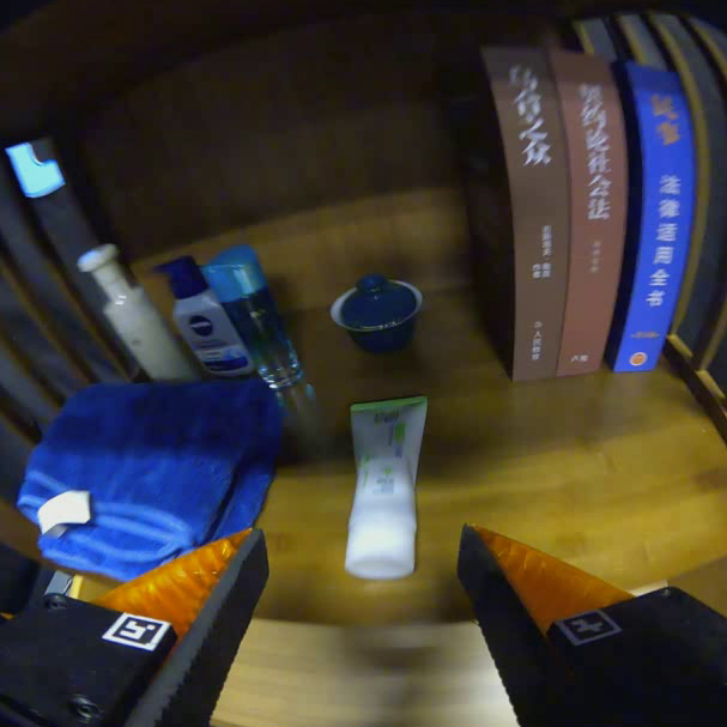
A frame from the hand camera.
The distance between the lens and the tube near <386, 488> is 20.5 cm.
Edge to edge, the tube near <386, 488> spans 3.3 cm.
